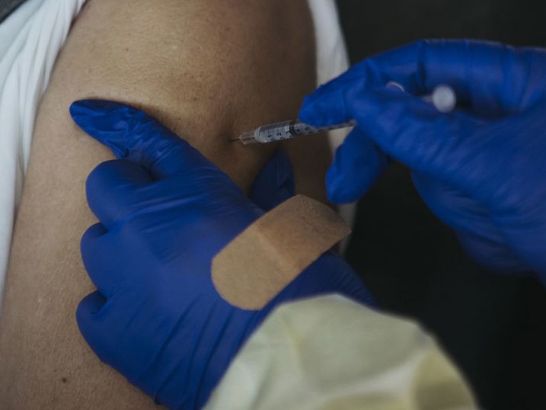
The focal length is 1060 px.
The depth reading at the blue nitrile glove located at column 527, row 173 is 460 millimeters.
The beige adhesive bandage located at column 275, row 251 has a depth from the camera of 466 millimeters.
